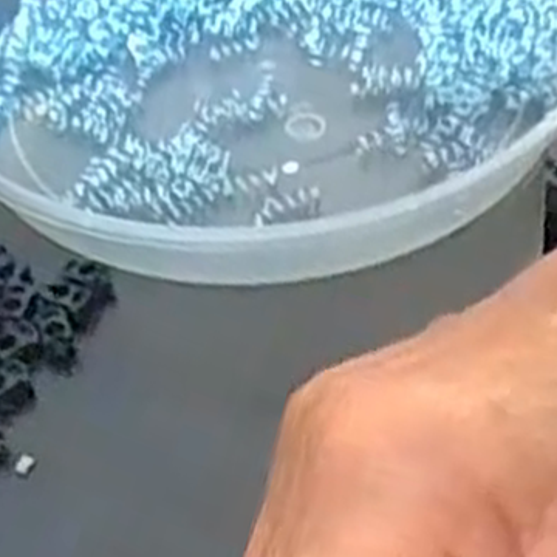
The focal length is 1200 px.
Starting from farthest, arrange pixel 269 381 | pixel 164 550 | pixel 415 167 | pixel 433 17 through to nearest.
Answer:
1. pixel 433 17
2. pixel 415 167
3. pixel 269 381
4. pixel 164 550

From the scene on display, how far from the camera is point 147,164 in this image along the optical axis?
1.271ft

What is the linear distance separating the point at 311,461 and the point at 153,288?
19.1 cm

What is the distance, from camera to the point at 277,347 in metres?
0.347

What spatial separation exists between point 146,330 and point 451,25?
159mm

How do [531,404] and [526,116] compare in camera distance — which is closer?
[531,404]

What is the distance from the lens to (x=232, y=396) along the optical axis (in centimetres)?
33.8

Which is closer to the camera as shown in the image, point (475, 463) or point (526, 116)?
point (475, 463)

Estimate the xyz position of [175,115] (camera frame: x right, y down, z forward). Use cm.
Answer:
(-3.5, -5.5, 40.3)

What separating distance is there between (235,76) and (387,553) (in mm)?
276

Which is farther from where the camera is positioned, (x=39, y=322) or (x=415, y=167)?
(x=415, y=167)

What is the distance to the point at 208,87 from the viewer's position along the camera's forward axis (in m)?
0.414

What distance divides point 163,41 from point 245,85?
0.038m

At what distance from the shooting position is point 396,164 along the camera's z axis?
384 millimetres

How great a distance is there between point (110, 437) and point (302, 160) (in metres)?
0.114

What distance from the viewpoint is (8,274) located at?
35.8cm

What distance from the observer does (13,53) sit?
16.78 inches

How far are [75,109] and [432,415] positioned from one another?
273 mm

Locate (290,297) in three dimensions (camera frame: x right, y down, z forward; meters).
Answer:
(0.003, 0.005, 0.353)

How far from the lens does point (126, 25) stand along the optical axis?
0.433m

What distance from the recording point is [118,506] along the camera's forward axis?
0.314m

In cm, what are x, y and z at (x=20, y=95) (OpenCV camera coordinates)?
(-9.0, -6.4, 41.6)

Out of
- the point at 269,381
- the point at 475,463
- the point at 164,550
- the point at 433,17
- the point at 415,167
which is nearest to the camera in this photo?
the point at 475,463
